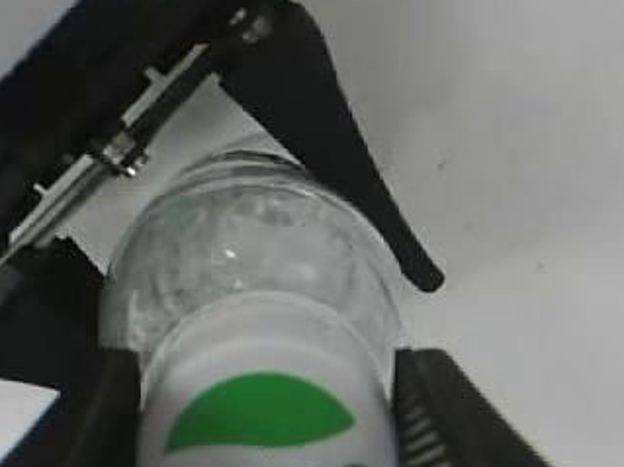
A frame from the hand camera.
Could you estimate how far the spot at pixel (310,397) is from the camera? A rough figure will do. roughly 10 cm
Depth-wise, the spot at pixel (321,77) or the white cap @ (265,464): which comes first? the white cap @ (265,464)
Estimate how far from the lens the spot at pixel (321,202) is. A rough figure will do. roughly 17 cm
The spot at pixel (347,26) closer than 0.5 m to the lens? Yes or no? yes
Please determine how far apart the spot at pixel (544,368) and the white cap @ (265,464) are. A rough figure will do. roughly 20 cm
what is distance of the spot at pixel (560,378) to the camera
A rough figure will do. roughly 29 cm
